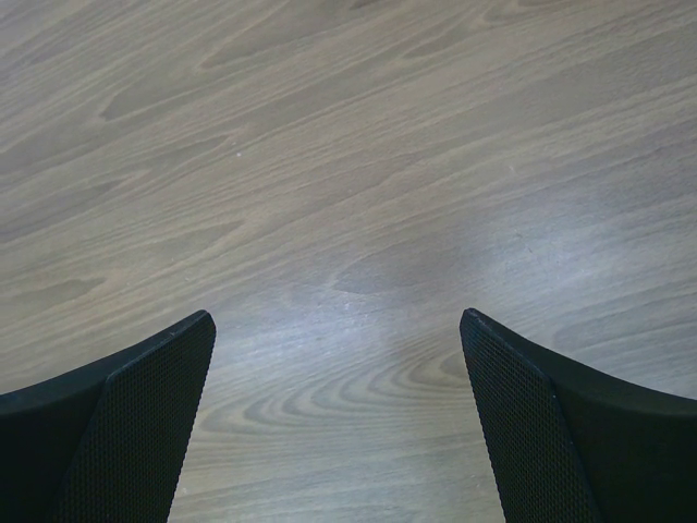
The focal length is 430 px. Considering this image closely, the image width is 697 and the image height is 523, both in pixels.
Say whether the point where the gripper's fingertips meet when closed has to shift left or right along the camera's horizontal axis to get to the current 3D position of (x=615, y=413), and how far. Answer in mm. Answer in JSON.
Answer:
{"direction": "right", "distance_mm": 45}

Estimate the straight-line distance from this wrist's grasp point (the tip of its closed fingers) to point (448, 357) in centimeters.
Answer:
12.9

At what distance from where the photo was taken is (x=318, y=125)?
1.013 feet

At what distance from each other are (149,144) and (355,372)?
25.5 centimetres

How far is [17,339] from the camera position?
0.366m

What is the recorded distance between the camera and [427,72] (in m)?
0.290

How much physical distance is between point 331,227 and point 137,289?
16.7 centimetres

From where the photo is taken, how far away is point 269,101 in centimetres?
32.5

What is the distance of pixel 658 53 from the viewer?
9.73 inches

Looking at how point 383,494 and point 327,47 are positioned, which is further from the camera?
point 327,47

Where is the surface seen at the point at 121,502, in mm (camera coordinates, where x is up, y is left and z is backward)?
(-51, 50, -91)

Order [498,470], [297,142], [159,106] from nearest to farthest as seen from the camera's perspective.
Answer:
[498,470] < [297,142] < [159,106]

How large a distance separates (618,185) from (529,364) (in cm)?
19.8

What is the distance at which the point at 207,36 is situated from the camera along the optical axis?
14.02 inches

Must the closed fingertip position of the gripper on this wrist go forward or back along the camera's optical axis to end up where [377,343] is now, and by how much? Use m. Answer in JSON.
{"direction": "forward", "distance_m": 0.120}

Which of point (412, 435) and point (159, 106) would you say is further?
point (159, 106)

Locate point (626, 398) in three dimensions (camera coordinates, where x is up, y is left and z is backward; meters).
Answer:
(-0.023, -0.047, -0.072)

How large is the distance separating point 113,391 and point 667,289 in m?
0.259

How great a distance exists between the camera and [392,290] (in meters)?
0.272

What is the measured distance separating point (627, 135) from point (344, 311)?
0.198m

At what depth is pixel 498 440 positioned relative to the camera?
113 millimetres

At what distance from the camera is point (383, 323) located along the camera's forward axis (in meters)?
0.270

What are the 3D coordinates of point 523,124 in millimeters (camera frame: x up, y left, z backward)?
(86, -107, -264)

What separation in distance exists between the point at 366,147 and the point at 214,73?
154 mm

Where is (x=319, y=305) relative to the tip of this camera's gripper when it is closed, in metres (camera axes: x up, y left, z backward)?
(-0.008, 0.015, -0.137)

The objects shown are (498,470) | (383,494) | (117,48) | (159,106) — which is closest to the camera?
(498,470)

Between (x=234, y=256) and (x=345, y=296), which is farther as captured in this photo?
(x=234, y=256)
